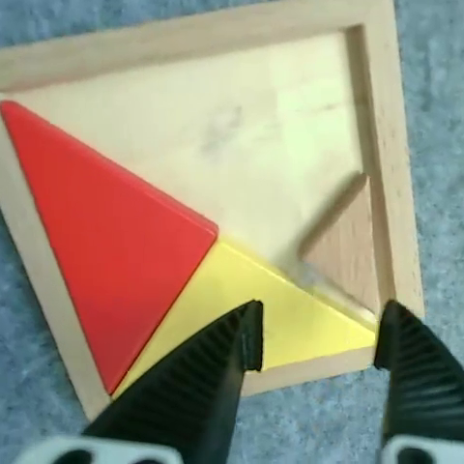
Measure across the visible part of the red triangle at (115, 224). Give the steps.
Actual size ≈ 3.9 cm
Opposite edges: (53, 249), (177, 201)
Size in the image = √((177 - 53)² + (249 - 201)²) = 133 px
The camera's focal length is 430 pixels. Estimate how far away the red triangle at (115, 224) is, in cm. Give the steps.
Distance from the camera = focal length · actual size / size in the image = 430 · 3.9 / 133 = 12.6 cm
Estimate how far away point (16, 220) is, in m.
0.126
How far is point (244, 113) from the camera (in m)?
0.131
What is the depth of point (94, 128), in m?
0.126
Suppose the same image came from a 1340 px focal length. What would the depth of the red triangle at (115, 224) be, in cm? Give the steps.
Distance from the camera = focal length · actual size / size in the image = 1340 · 3.9 / 133 = 39.3 cm
